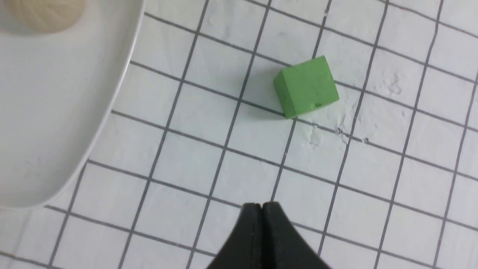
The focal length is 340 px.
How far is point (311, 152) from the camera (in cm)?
28.2
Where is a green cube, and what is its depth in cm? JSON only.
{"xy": [304, 84], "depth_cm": 24.8}
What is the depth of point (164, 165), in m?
0.268
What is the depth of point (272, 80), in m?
0.283
